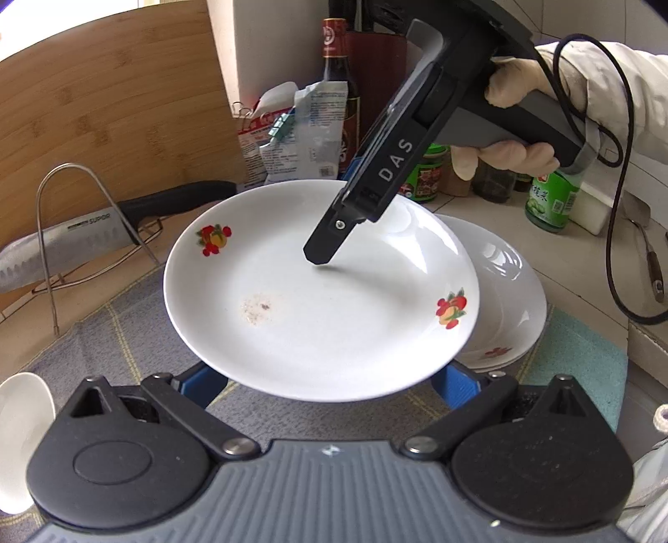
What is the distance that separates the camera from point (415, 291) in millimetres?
175

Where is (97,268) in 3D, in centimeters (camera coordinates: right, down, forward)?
(-26.2, -1.1, 27.6)

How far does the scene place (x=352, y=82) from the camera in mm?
361

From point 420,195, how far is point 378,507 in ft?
1.308

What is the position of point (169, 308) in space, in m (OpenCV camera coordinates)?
(-0.075, 0.014, 0.129)

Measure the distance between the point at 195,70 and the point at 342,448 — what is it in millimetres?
370

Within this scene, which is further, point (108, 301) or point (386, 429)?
point (108, 301)

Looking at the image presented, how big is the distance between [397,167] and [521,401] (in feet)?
0.330

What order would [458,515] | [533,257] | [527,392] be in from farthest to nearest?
[533,257]
[527,392]
[458,515]

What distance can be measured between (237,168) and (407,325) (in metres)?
0.273

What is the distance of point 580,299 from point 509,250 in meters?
0.123

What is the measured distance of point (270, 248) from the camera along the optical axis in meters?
0.204

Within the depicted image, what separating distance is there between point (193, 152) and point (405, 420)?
12.67 inches

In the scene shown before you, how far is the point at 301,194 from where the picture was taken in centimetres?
22.0

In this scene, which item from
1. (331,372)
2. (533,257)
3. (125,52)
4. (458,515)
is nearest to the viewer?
(458,515)

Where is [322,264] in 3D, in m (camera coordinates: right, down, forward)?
(-0.006, -0.009, 0.194)

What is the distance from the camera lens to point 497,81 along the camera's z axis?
122 millimetres

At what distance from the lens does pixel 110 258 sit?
278 mm

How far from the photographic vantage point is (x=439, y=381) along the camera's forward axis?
0.119 meters

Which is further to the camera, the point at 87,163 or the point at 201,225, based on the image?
the point at 87,163

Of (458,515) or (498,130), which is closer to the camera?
(458,515)

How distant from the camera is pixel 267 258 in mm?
198

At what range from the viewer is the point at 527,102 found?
0.137 m
